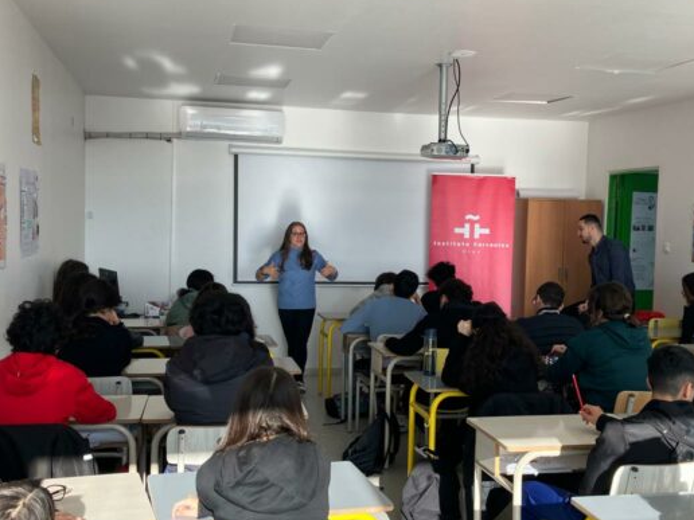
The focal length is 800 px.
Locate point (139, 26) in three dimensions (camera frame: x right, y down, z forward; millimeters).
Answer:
(-1245, -1405, 4882)

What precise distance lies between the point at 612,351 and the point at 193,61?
12.4 feet

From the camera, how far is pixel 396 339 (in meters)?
5.28

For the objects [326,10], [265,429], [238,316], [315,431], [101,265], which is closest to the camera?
[265,429]

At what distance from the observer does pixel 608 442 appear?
8.95 ft

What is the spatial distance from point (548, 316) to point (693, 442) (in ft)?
7.22

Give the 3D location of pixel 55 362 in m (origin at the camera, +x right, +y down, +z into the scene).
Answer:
(-1.12, 0.40, 3.13)

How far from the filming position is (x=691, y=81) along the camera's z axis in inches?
244

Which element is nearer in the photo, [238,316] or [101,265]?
[238,316]

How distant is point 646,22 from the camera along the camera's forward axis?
4.42 meters

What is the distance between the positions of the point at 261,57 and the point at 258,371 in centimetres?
378

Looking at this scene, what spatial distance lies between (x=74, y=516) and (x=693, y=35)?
4306 mm

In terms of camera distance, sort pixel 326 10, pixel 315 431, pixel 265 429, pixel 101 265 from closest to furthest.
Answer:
pixel 265 429, pixel 326 10, pixel 315 431, pixel 101 265

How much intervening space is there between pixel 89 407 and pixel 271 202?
4985 mm

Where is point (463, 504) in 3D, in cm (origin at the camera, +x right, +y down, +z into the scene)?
(63, 132, 422)

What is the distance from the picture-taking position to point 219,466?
2181mm

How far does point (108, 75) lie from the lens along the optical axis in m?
6.56

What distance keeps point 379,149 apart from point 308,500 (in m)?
6.35

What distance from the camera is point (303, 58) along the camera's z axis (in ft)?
18.7

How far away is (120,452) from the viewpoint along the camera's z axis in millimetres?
3756

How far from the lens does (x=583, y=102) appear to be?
7.38 m

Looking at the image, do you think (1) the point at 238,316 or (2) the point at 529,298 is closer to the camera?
(1) the point at 238,316

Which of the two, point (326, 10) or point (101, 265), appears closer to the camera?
point (326, 10)
